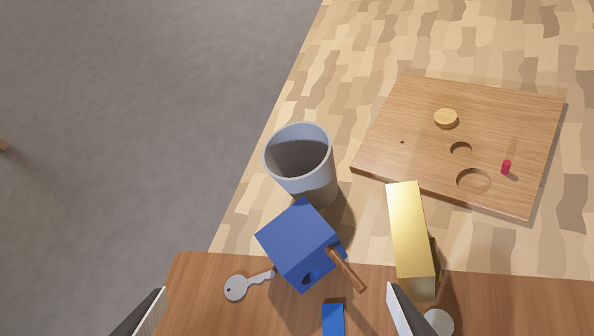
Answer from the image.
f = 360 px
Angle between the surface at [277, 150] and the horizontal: 82°
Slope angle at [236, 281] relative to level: 0°
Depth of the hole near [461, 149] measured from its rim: 0.7 cm
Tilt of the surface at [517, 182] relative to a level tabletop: 0°
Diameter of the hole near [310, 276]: 2.1 cm
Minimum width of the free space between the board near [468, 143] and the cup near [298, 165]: 2.0 cm
